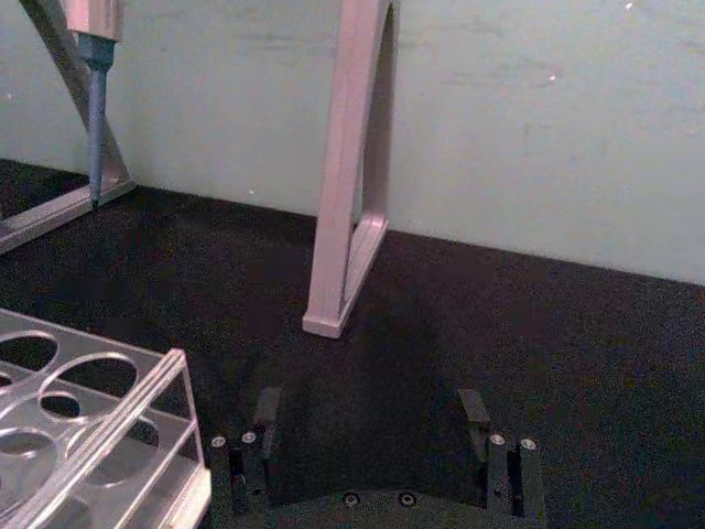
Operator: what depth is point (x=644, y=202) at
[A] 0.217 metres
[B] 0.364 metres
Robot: B
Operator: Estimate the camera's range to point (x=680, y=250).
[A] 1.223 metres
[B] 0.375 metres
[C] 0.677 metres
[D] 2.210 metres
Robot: B
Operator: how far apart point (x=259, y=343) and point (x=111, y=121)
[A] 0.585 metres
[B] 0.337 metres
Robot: B
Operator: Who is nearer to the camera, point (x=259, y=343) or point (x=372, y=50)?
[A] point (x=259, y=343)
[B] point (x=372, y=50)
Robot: B
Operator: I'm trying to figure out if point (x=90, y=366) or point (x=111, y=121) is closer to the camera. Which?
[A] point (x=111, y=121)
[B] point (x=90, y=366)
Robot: B
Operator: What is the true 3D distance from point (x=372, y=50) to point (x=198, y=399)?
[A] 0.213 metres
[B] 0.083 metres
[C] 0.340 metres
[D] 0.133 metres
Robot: A
